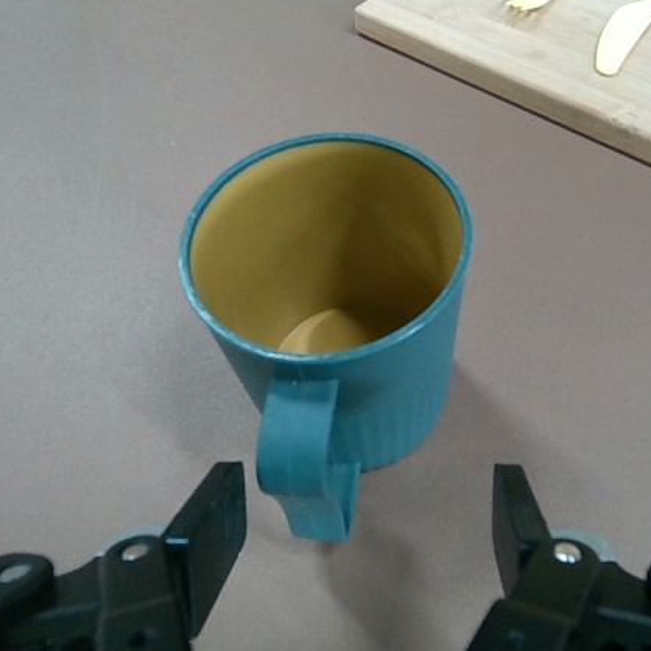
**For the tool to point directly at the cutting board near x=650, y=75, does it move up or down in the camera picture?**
up

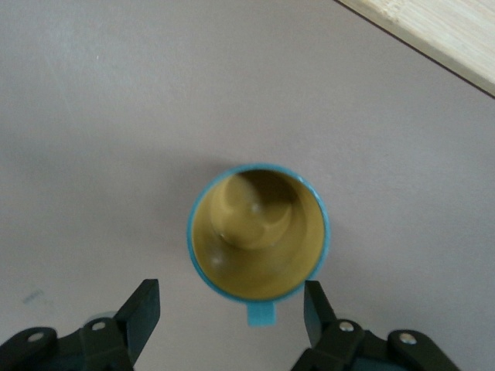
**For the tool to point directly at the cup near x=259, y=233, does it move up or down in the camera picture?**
up

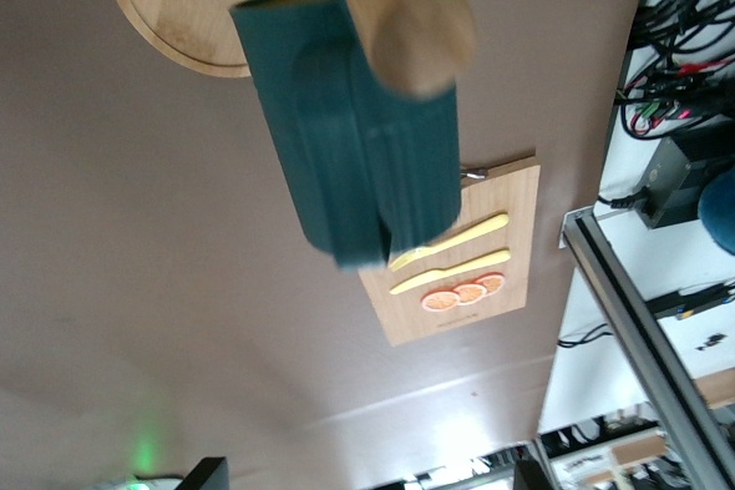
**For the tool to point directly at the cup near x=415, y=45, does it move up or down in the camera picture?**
up

